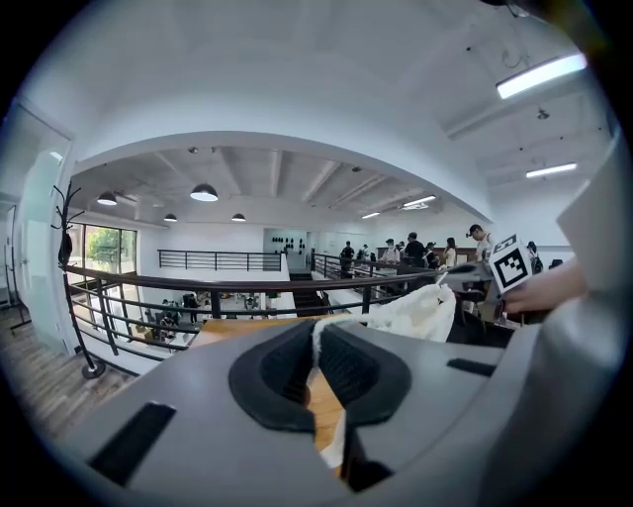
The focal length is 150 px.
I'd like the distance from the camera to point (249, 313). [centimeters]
~104 centimeters
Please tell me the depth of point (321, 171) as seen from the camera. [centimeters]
~443 centimeters
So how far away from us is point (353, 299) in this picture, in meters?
~3.53 meters
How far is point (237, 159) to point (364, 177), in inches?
~151 inches
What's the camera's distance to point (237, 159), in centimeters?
~349 centimeters
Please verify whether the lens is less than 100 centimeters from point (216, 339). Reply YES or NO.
YES
